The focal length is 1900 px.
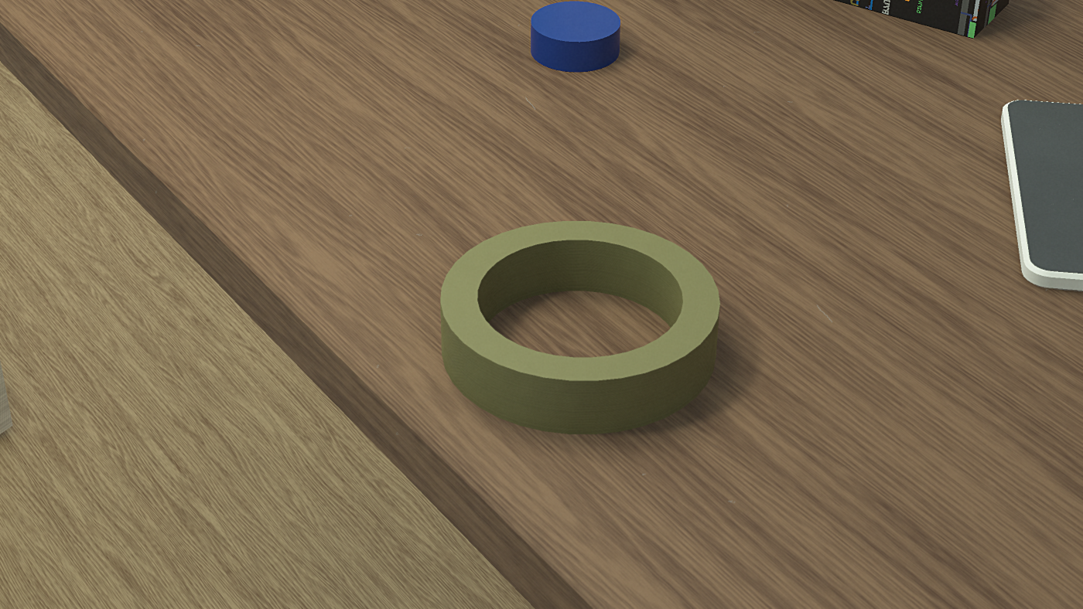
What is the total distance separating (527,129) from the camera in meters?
0.851

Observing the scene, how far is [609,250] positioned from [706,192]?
0.091 metres

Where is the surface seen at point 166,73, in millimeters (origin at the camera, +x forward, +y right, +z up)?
(890, -175, 108)

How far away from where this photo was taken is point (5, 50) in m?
0.943

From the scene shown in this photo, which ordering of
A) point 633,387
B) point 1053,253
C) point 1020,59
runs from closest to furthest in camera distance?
point 633,387 → point 1053,253 → point 1020,59

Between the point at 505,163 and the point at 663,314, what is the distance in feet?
0.432

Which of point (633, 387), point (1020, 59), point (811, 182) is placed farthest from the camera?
point (1020, 59)

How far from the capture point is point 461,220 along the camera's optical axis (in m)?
0.789

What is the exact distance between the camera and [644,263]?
72.9 cm

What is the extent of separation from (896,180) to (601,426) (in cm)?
21.8

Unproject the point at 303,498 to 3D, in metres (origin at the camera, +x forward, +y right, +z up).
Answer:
(2.052, -0.256, -0.210)

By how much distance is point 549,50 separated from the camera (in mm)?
893

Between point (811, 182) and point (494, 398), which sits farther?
point (811, 182)

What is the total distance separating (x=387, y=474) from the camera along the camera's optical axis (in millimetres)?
2087

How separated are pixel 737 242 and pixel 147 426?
4.853ft

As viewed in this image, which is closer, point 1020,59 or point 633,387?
point 633,387

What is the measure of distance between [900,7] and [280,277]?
14.33 inches

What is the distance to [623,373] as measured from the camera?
66.4cm

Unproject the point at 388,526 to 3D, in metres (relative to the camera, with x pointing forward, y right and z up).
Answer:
(2.017, -0.162, -0.236)

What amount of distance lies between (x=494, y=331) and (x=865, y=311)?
0.153 metres

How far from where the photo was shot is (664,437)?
0.674 metres

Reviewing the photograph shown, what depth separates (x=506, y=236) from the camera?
0.735 metres
